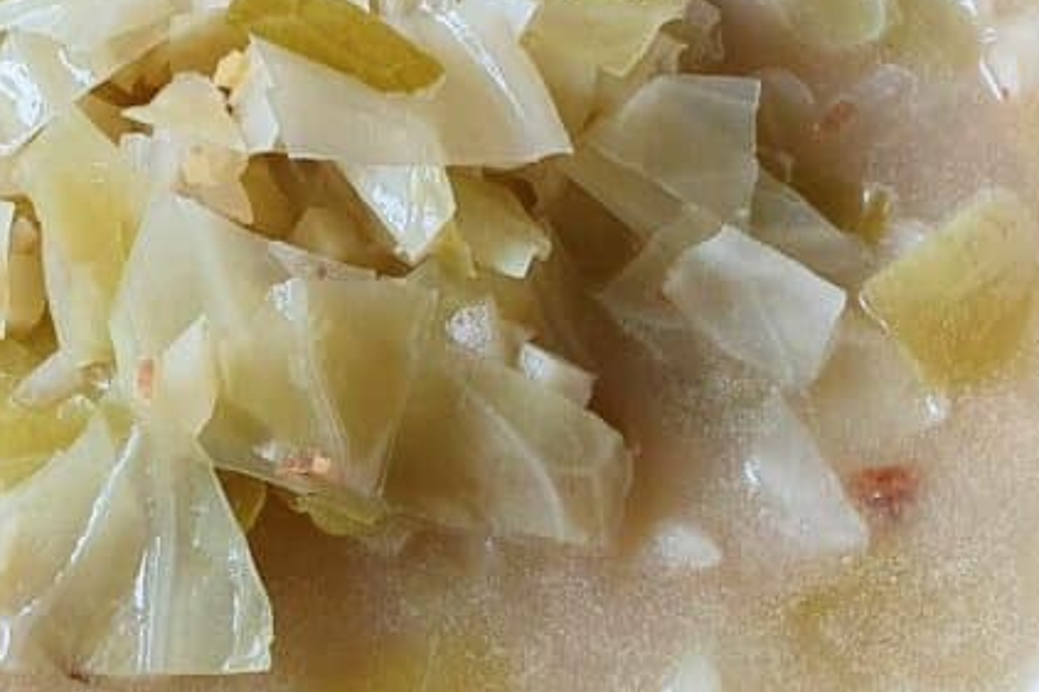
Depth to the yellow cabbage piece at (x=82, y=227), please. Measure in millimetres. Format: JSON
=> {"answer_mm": 299}
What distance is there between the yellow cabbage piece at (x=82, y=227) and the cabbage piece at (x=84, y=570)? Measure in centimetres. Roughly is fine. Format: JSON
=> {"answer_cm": 3}
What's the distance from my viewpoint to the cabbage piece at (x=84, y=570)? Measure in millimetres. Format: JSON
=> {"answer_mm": 292}
